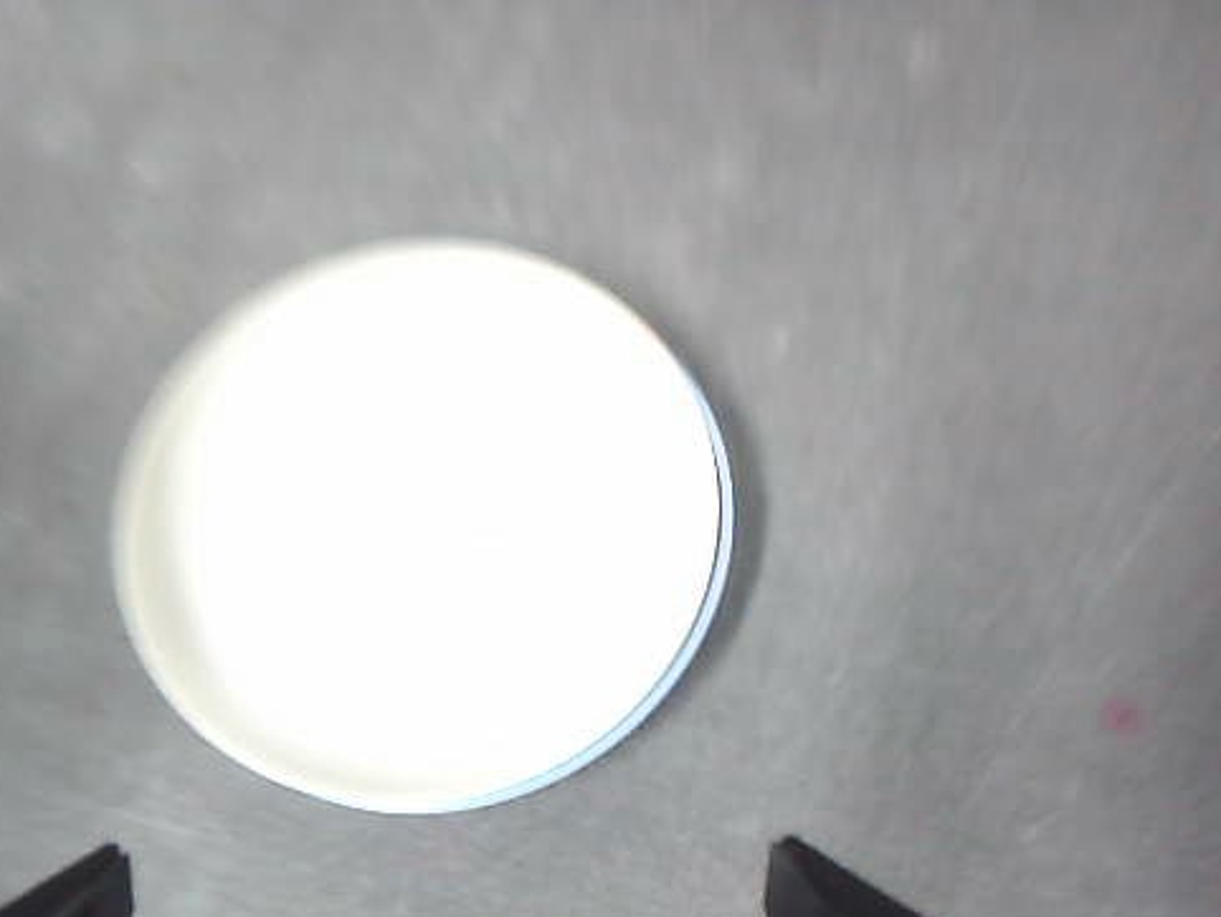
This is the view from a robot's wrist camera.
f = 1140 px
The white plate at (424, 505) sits 41.3 cm from the camera.
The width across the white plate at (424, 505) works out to 20.7 cm.
